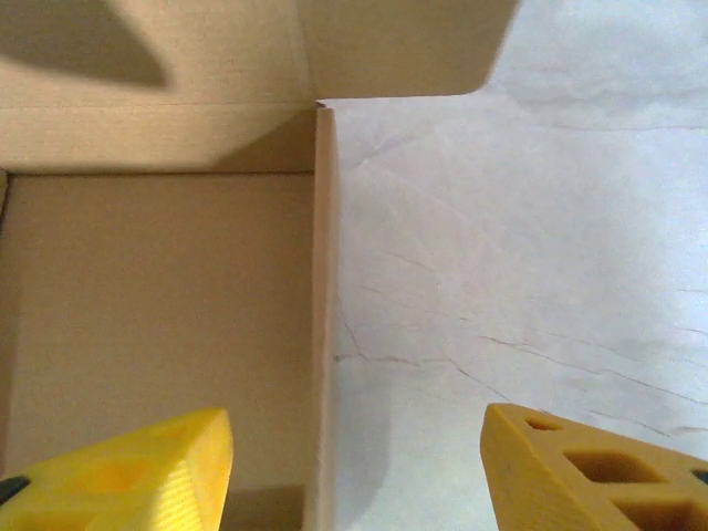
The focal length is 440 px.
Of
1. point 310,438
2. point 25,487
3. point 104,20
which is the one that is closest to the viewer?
point 25,487

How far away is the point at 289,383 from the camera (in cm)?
17.3

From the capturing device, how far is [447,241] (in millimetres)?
182

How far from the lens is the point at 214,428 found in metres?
0.084

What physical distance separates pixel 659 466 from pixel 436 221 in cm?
13.0

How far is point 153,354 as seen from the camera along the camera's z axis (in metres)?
0.175

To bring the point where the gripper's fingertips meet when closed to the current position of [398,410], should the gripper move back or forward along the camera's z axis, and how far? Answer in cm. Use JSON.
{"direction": "forward", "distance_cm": 7.9}

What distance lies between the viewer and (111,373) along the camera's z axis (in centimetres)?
17.5

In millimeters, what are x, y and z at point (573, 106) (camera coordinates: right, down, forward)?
(100, -71, 191)

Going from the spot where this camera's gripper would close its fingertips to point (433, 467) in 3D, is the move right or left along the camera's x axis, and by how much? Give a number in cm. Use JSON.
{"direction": "right", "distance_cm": 3.1}

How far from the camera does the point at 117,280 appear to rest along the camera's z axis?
0.181m

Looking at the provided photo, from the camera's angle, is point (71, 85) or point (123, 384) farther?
point (123, 384)

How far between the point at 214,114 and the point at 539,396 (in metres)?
0.159

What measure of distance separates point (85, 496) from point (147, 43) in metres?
0.100

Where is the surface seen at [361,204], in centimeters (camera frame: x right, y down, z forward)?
(0.5, -2.7, 18.5)

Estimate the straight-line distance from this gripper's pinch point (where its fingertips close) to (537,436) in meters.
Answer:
0.037

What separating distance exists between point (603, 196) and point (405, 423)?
0.415 ft

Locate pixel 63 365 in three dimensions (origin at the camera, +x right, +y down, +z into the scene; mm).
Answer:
(-117, 40, 176)

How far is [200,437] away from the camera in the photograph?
7.7 centimetres

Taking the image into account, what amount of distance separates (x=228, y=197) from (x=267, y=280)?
40 mm

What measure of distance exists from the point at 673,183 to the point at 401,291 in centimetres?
12.6

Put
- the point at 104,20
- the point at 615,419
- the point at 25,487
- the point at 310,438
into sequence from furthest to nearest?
1. the point at 615,419
2. the point at 310,438
3. the point at 104,20
4. the point at 25,487

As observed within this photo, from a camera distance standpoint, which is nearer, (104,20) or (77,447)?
(104,20)

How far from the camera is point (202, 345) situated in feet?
0.578

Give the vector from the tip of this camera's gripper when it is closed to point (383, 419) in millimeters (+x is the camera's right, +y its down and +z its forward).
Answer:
(12, 25, 78)

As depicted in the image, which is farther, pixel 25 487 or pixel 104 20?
pixel 104 20

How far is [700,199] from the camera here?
0.183 m
